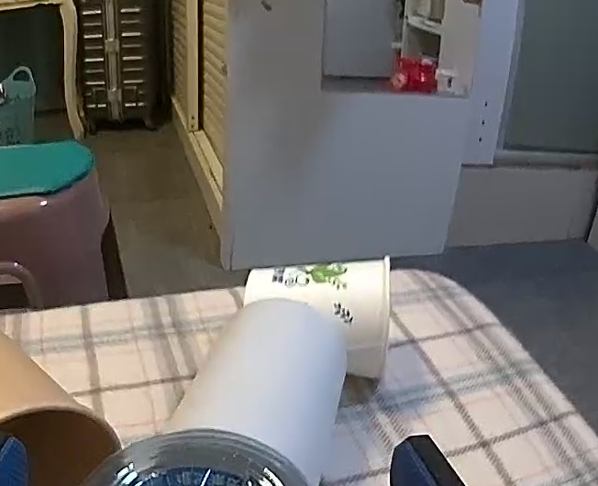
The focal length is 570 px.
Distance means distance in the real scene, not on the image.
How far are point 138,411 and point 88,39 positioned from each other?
2.09 m

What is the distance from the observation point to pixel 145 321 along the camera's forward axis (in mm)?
360

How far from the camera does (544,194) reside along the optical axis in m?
1.60

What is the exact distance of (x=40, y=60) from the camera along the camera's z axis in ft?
7.07

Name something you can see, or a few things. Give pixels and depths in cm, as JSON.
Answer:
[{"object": "table", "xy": [459, 381], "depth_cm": 33.9}, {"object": "tall white cup", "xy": [265, 381], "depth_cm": 23.0}, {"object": "printed paper cup", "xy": [335, 296], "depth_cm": 30.4}]

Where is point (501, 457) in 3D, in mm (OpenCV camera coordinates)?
(116, 115, 285)

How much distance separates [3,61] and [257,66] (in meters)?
1.59

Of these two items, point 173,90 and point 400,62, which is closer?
point 400,62

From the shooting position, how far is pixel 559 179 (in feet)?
5.20

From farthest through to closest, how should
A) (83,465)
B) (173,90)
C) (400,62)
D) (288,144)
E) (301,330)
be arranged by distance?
(173,90)
(400,62)
(288,144)
(301,330)
(83,465)

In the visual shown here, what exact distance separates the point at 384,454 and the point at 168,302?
183 millimetres

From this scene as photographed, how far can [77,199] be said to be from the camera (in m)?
0.68

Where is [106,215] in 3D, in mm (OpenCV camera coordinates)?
(-270, -41, 765)

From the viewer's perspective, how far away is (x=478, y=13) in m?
1.26

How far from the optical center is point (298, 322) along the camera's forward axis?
0.892 ft

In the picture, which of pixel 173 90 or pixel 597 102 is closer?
pixel 597 102

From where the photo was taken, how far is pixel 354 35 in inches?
52.27

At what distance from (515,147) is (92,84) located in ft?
5.27
